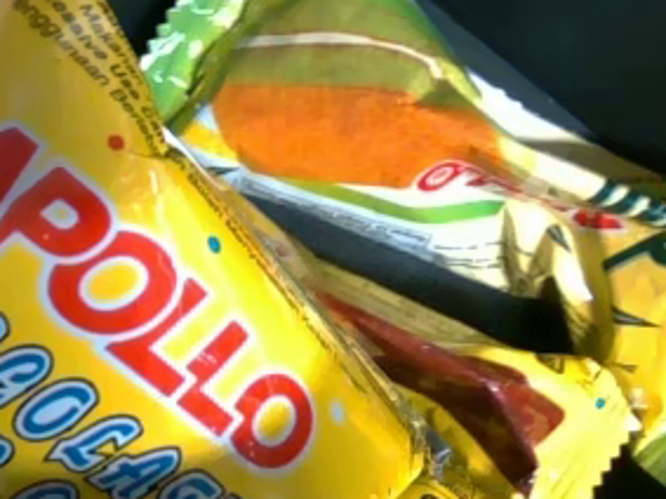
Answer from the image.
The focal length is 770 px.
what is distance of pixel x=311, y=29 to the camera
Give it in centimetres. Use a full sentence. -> The depth of pixel x=311, y=29 is 12 centimeters.
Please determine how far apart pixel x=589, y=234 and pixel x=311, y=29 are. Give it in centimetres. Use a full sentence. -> A string stretched from pixel x=589, y=234 to pixel x=311, y=29 would measure 5 centimeters.
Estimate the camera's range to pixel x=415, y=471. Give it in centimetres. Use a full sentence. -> In camera coordinates, pixel x=415, y=471 has a depth of 9 centimeters.
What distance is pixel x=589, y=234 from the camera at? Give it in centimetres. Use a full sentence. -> The picture puts pixel x=589, y=234 at a depth of 12 centimeters.
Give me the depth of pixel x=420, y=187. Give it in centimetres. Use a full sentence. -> Pixel x=420, y=187 has a depth from the camera of 12 centimeters.
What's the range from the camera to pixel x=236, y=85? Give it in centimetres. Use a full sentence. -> From where the picture was taken, pixel x=236, y=85 is about 13 centimeters away.
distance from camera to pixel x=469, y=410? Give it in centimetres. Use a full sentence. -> Along the camera's viewing axis, pixel x=469, y=410 is 11 centimeters out.
